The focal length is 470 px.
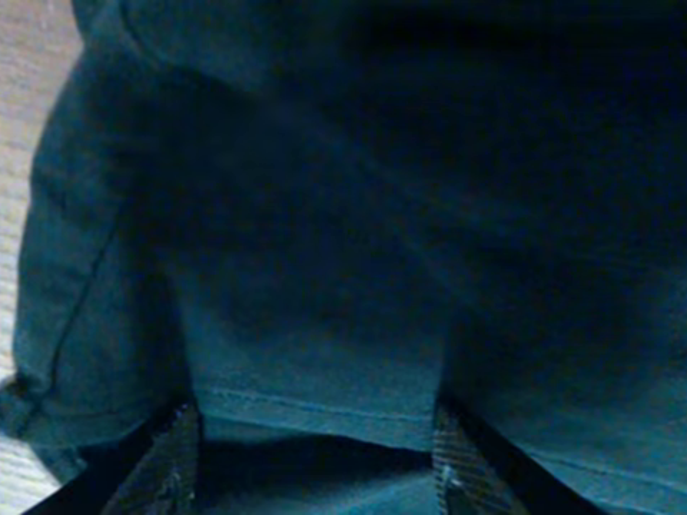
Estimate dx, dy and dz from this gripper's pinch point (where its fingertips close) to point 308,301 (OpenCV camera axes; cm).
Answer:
(0.2, -2.5, 0.1)

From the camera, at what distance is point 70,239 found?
8.6 centimetres

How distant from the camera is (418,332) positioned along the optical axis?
9.9cm

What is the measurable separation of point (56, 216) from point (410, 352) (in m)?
0.075

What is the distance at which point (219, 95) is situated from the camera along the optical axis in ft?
0.259

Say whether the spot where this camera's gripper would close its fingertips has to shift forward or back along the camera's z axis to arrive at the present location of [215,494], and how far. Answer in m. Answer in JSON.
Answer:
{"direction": "forward", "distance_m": 0.019}

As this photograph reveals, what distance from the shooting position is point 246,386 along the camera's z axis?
0.102 m

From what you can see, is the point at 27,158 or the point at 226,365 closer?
the point at 27,158

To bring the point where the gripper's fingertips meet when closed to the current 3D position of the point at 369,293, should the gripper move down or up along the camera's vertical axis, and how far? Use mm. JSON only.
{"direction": "up", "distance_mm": 26}

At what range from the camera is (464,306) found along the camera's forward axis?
0.098 meters

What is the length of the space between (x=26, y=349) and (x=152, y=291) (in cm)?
3.2

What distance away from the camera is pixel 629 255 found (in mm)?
95

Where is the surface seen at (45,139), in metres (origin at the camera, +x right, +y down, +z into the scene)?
(-0.053, -0.021, 0.078)

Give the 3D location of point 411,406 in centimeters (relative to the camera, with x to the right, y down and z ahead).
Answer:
(1.5, 3.3, 10.4)

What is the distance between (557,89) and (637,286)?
4.4 cm

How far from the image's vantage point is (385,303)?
0.317 feet

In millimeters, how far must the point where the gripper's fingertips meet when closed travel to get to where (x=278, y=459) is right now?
22

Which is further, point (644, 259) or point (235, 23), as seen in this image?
point (644, 259)

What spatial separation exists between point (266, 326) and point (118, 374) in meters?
0.034

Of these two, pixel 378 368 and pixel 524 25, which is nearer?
pixel 524 25

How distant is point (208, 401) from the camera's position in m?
0.103

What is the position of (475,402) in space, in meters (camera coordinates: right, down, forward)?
(0.029, 0.032, 0.106)

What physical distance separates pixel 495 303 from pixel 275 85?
0.199 ft

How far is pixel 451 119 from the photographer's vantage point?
8.3 centimetres

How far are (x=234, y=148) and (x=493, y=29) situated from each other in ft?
0.157
